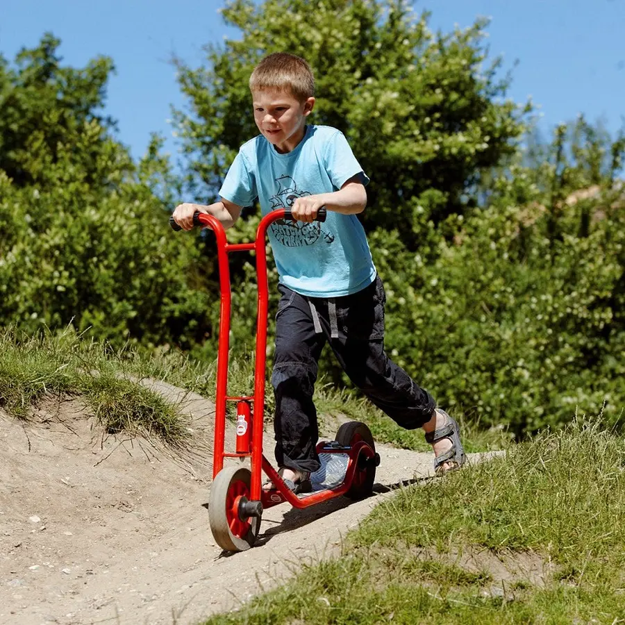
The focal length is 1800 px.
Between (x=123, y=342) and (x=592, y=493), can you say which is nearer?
(x=592, y=493)

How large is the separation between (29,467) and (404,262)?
10783 millimetres

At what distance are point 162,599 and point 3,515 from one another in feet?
6.92

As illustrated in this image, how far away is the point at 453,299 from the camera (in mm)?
18000

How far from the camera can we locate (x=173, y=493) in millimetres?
9117

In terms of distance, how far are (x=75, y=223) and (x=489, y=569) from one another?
10748 millimetres

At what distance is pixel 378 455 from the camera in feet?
28.3

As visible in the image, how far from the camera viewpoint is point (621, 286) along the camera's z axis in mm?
20734

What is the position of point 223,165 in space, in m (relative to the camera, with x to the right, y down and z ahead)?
(-0.98, -1.63, 20.02)

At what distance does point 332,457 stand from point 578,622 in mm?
2779

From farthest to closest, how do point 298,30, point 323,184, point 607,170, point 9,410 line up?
point 607,170, point 298,30, point 9,410, point 323,184

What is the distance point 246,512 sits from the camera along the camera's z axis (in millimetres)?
6754

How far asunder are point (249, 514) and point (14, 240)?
1048 cm

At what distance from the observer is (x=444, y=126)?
21391 millimetres

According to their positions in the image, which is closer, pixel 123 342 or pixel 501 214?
pixel 123 342

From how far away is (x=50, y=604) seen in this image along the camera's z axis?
6.67 meters

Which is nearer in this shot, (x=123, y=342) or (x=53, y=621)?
(x=53, y=621)

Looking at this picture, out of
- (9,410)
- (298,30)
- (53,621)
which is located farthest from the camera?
(298,30)

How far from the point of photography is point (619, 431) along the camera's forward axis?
9.95m

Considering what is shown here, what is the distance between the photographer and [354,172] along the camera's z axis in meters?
7.36

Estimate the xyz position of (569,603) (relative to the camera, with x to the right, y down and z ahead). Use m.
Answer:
(0.83, 0.94, 5.84)

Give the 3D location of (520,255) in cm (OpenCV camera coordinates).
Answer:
(248, -68, 2150)

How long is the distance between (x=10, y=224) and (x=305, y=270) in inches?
378
